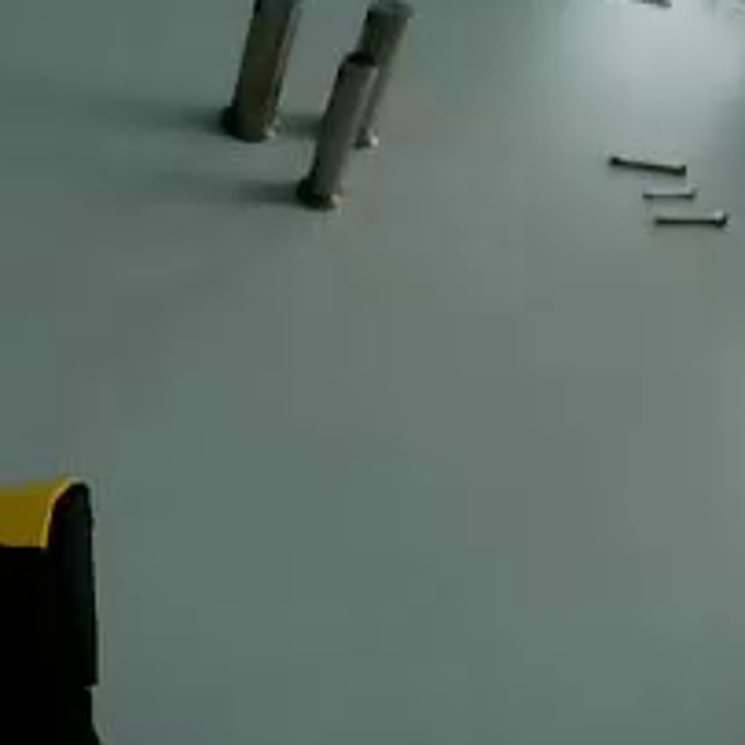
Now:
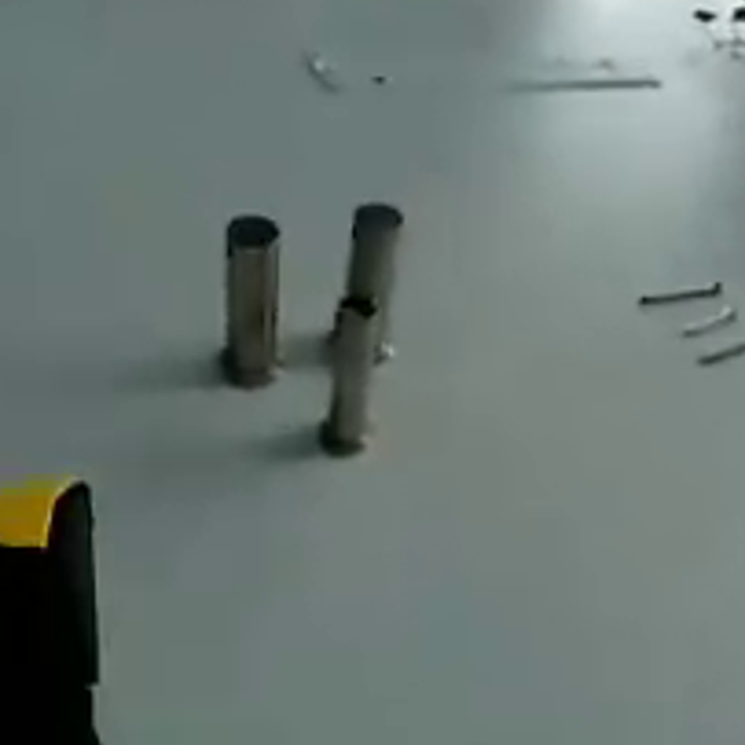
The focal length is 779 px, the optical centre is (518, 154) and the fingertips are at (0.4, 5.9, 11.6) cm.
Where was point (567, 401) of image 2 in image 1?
[526, 221]
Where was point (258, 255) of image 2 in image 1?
[280, 17]
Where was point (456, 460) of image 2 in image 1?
[416, 238]
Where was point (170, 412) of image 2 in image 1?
[165, 148]
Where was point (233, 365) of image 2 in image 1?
[232, 121]
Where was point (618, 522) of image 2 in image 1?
[553, 328]
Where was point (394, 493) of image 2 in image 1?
[356, 250]
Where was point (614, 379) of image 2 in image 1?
[574, 217]
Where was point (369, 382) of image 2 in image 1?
[349, 153]
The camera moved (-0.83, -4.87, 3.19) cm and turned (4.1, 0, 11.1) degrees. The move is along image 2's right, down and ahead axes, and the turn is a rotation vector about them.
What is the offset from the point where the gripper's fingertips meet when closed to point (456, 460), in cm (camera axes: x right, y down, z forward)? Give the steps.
Same point in image 1: (416, 238)
Lens distortion: too large to triangulate
Depth by eye: about 26.6 cm
Right of the camera: about -2.2 cm
Down from the camera: about 11.1 cm
Offset = (right, down, depth) - fingertips = (-2.2, 11.1, 26.6) - (0.4, 5.9, 11.6) = (-2.6, 5.2, 15.0) cm
Is that point where the fingertips would close? no
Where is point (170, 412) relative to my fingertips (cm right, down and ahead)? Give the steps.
Same point in image 1: (165, 148)
Lens distortion: too large to triangulate
Depth by eye: about 25.1 cm
Right of the camera: about -12.6 cm
Down from the camera: about 9.4 cm
Offset = (right, down, depth) - fingertips = (-12.6, 9.4, 25.1) - (0.4, 5.9, 11.6) = (-13.0, 3.5, 13.5) cm
Is that point where the fingertips would close? no
